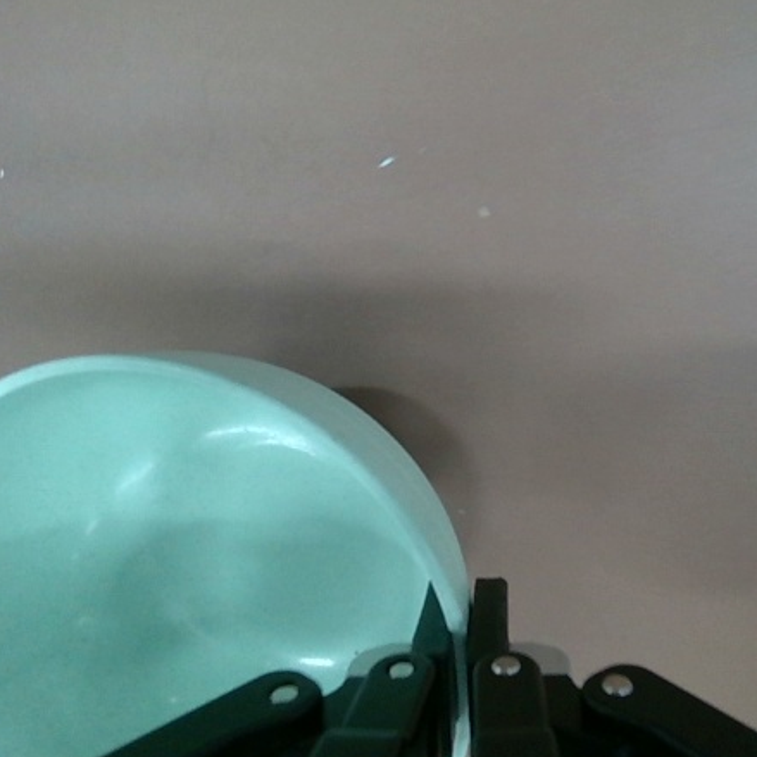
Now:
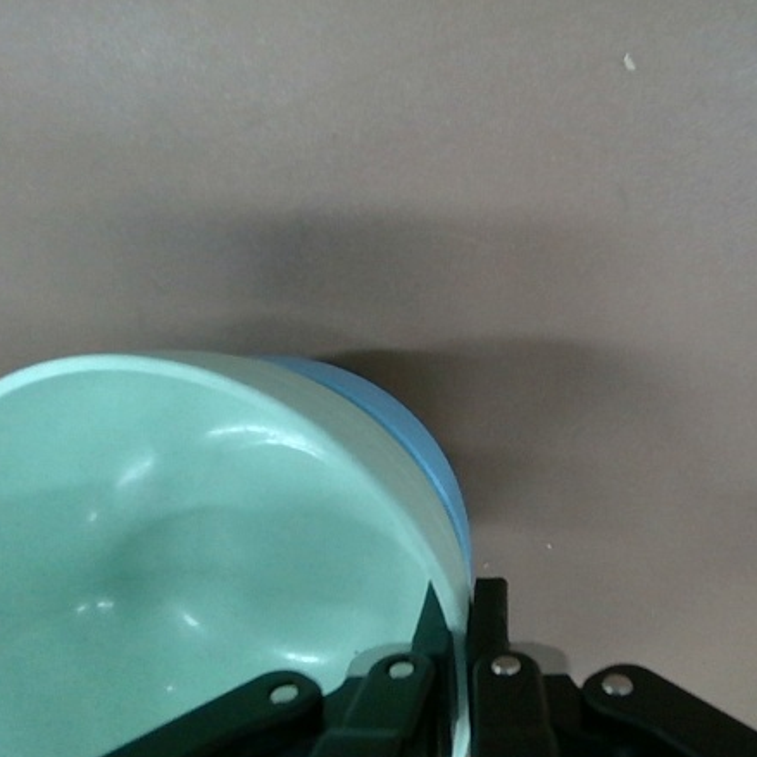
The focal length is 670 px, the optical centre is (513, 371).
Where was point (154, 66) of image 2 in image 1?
[204, 222]
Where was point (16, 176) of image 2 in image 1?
[119, 289]
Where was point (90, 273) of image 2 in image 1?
[164, 346]
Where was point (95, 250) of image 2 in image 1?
[167, 332]
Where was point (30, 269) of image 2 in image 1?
[126, 346]
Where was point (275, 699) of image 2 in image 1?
on the gripper
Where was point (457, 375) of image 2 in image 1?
[392, 400]
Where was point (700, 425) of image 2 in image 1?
[543, 425]
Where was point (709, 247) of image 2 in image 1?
[535, 316]
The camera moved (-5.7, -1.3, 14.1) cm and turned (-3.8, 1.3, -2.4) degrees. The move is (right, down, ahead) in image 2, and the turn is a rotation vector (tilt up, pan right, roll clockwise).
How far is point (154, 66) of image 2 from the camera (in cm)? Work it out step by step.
Match in image 1: (204, 222)
Lens distortion: small
Corrected for the turn = (204, 222) rotated by (3.8, -1.3, 2.4) degrees = (187, 159)
Disparity in y = 159 - 66 = 93 px
Pixels from centre = 159 - 371 = -212 px
Depth = (focal length × move down - pixels from centre × move ahead) / disparity = (670 × (-1.3) - (-212) × 14.1) / 93 = (-871 - (-2989.2)) / 93 = 2118.2 / 93 = 22.8 cm
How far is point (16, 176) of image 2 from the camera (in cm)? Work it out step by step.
Match in image 1: (119, 289)
Lens distortion: small
Corrected for the turn = (119, 289) rotated by (3.8, -1.3, 2.4) degrees = (98, 225)
Disparity in x = 98 - 16 = 82 px
Pixels from centre = 98 - 513 = -415 px
Depth = (focal length × move right - pixels from centre × move ahead) / disparity = (670 × (-5.7) - (-415) × 14.1) / 82 = (-3819 - (-5851.5)) / 82 = 2032.5 / 82 = 24.8 cm
